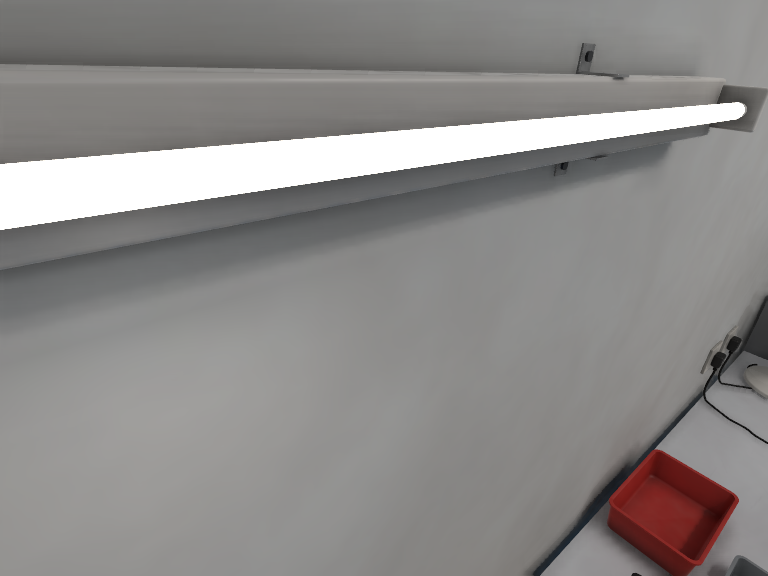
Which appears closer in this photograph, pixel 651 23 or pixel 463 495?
pixel 651 23

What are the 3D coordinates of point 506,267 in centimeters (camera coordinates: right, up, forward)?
(11.0, 1.8, 41.7)

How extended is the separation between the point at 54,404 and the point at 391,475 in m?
0.294

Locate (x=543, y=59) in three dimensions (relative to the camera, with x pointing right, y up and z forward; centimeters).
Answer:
(11.6, 16.7, 33.8)

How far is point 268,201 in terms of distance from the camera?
7.95 inches

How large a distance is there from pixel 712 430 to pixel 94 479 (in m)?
1.528

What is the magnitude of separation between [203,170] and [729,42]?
0.666m

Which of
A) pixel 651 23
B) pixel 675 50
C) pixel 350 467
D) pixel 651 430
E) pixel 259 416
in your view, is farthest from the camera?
pixel 651 430

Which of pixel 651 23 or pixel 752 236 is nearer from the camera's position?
pixel 651 23

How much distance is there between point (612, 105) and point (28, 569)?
1.553 feet

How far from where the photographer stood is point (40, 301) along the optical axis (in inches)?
7.46

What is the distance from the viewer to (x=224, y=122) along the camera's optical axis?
0.177 m

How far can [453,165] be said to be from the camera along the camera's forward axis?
0.270 m

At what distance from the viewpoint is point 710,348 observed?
51.26 inches

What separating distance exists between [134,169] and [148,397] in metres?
0.143

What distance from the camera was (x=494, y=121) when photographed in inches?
10.97

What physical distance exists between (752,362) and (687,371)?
0.623 meters

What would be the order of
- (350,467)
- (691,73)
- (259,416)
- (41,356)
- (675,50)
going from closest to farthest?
1. (41,356)
2. (259,416)
3. (350,467)
4. (675,50)
5. (691,73)

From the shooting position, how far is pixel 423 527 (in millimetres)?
516

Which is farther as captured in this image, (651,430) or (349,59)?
(651,430)

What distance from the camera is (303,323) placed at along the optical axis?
28.6 cm

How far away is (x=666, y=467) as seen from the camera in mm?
1107

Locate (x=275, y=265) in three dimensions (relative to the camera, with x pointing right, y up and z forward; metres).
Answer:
(-0.060, 0.012, 0.256)
